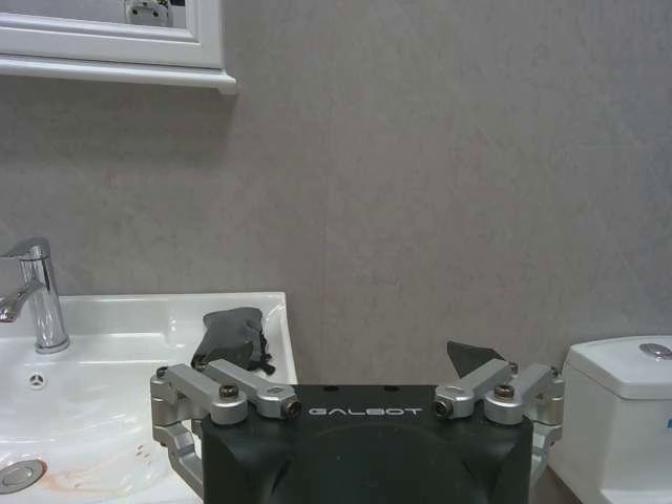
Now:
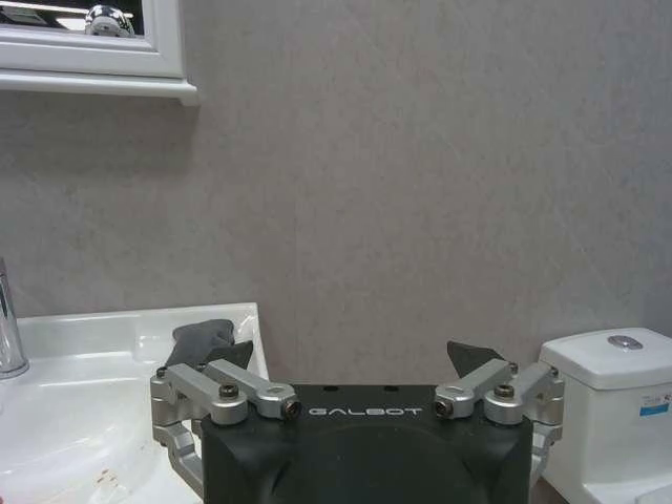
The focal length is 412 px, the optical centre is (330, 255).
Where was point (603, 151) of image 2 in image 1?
[653, 151]
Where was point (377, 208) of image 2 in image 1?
[410, 203]
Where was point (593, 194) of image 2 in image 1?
[638, 197]
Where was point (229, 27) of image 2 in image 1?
[269, 15]
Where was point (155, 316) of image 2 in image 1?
[187, 301]
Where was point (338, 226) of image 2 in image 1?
[369, 219]
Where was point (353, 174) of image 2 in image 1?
[387, 168]
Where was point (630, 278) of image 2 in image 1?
[669, 285]
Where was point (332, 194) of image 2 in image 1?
[365, 188]
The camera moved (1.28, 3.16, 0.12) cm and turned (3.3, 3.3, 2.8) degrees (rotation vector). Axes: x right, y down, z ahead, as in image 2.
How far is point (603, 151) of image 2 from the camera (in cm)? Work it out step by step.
In image 1: (653, 151)
Lens distortion: small
With the camera's turn undone = (653, 151) rotated by (-3.3, -3.3, -2.8) degrees = (608, 165)
Disparity in y = 165 - 151 = 14 px
Pixels from centre = 165 - 255 = -90 px
Depth = (focal length * move down - pixels from centre * move ahead) / disparity = (412 * 3.16 - (-90) * 0.12) / 14 = (1301.92 - (-10.8)) / 14 = 1312.72 / 14 = 93.8 cm
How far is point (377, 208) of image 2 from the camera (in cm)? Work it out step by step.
In image 1: (410, 203)
Lens distortion: small
With the camera's turn undone = (410, 203) rotated by (-3.3, -3.3, -2.8) degrees = (383, 224)
Disparity in y = 224 - 208 = 16 px
Pixels from centre = 224 - 255 = -31 px
Depth = (focal length * move down - pixels from centre * move ahead) / disparity = (412 * 3.16 - (-31) * 0.12) / 16 = (1301.92 - (-3.72)) / 16 = 1305.64 / 16 = 81.6 cm
